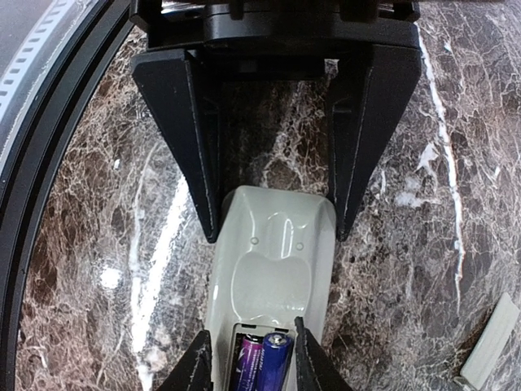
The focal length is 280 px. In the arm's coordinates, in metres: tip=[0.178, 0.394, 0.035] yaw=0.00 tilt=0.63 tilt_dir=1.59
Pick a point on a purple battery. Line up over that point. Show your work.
Purple battery: at (250, 352)
Going straight down, the gripper lands at: (253, 334)
Error right in the image ≈ -0.001 m
Error up in the image ≈ -0.008 m
Image right, in the arm's axes = (cos(yaw), sin(yaw)) = (cos(0.00), sin(0.00)) = (1.000, 0.000)
Image up, in the arm's axes = (-sin(yaw), cos(yaw)) = (0.000, 1.000)
Move = error right × image right + error up × image up = -0.001 × (1.000, 0.000) + (-0.008) × (0.000, 1.000) = (-0.001, -0.008) m
Target = tip + move = (0.178, 0.394) + (-0.001, -0.008) = (0.177, 0.386) m
Distance to move = √((-0.001)² + (-0.008)²) = 0.008 m
Lined up before moving (within 0.02 m)? 0.008 < 0.02, so yes
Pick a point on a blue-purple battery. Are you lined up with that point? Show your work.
Blue-purple battery: at (278, 344)
Going straight down, the gripper lands at: (253, 334)
Error right in the image ≈ 0.009 m
Error up in the image ≈ -0.003 m
Image right, in the arm's axes = (cos(yaw), sin(yaw)) = (cos(0.00), sin(0.00)) = (1.000, 0.000)
Image up, in the arm's axes = (-sin(yaw), cos(yaw)) = (0.000, 1.000)
Move = error right × image right + error up × image up = 0.009 × (1.000, 0.000) + (-0.003) × (0.000, 1.000) = (0.009, -0.003) m
Target = tip + move = (0.178, 0.394) + (0.009, -0.003) = (0.187, 0.391) m
Distance to move = √(0.009² + (-0.003)²) = 0.009 m
Lined up (within 0.02 m)? 0.009 < 0.02, so yes
